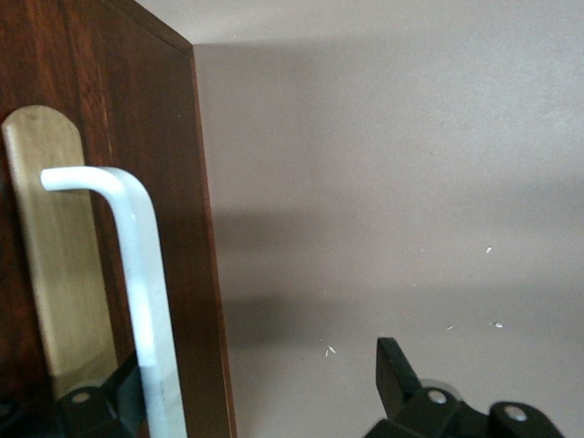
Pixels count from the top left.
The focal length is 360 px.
Operator: Please determine how far apart the spot at [237, 320] and the white bar seen at [142, 282] are.
Robot: 18 centimetres.
Operator: Please determine how far apart the spot at [179, 103] and the spot at [351, 37] are.
Robot: 12 centimetres.
Operator: Please determine how far apart the spot at [525, 276] and the spot at [371, 45] are.
Robot: 19 centimetres.
Operator: Please determine how far apart the spot at [317, 176] and the spot at [266, 186] are.
Robot: 4 centimetres.
Operator: Give the depth of the spot at [237, 320] relative to the camera.
Robot: 28 centimetres.
Operator: Check which of the white bar seen at [142, 282] and the spot at [525, 276] is farther from the camera.
Robot: The spot at [525, 276].
